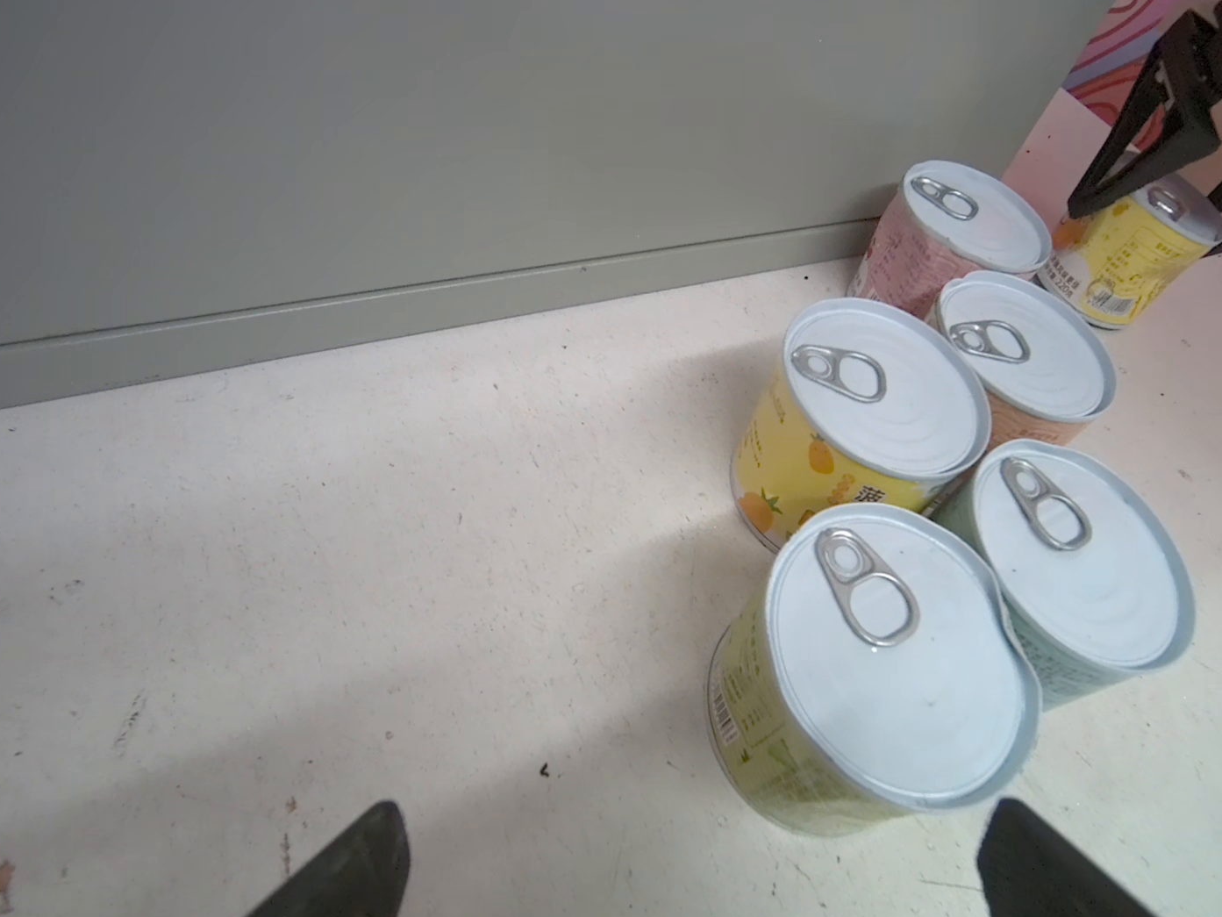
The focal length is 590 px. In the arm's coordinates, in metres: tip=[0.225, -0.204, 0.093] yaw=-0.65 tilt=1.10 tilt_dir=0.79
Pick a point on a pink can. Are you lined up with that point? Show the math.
Pink can: pixel (961, 225)
Spot straight below the gripper: (612, 890)
Offset right in the picture ≈ 0.132 m
Offset up in the picture ≈ 0.238 m
Picture right, in the arm's axes = (cos(yaw), sin(yaw)) = (cos(-0.65), sin(-0.65)) = (0.796, -0.605)
Picture up, in the arm's axes = (-sin(yaw), cos(yaw)) = (0.605, 0.796)
Move = offset right × picture right + offset up × picture up = 0.132 × (0.796, -0.605) + 0.238 × (0.605, 0.796) = (0.249, 0.110) m
New position = tip + move = (0.225, -0.204) + (0.249, 0.110) = (0.474, -0.094) m
Length of the move = √(0.249² + 0.110²) = 0.272 m
Lined up (within 0.02 m)? 0.272 ≥ 0.02, so no
